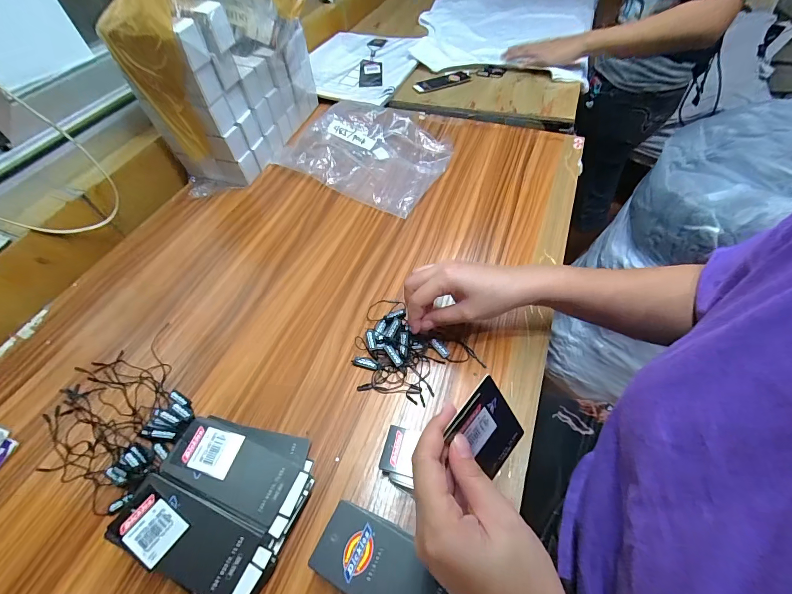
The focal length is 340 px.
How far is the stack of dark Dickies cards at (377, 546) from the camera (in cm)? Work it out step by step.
Opposite edges: (322, 532), (445, 593)
Physical span ≈ 10.6 cm
Span in pixels = √((445 − 322)² + (593 − 532)²) = 137 px
Distance from the camera = focal length × physical span / span in pixels = 340 × 10.6 / 137 = 26.3 cm
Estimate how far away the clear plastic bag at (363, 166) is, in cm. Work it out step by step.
Opposite edges: (308, 125), (434, 182)
Physical span ≈ 23.5 cm
Span in pixels = √((434 − 308)² + (182 − 125)²) = 138 px
Distance from the camera = focal length × physical span / span in pixels = 340 × 23.5 / 138 = 57.9 cm
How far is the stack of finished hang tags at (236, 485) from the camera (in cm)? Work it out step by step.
Opposite edges: (185, 431), (301, 512)
Physical span ≈ 12.7 cm
Span in pixels = √((301 − 185)² + (512 − 431)²) = 141 px
Distance from the camera = focal length × physical span / span in pixels = 340 × 12.7 / 141 = 30.6 cm
